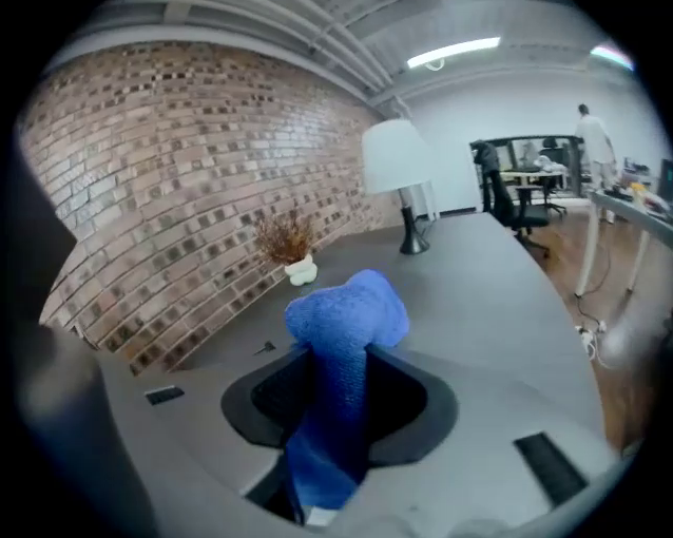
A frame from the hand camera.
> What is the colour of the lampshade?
The lampshade is white.
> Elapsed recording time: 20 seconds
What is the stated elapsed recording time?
20 seconds
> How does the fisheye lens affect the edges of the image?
The edges are curved and distorted, with black areas in the corners.
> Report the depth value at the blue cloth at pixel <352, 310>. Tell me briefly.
About 9.4 centimeters.
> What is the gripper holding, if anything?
The gripper is holding a piece of blue cloth.
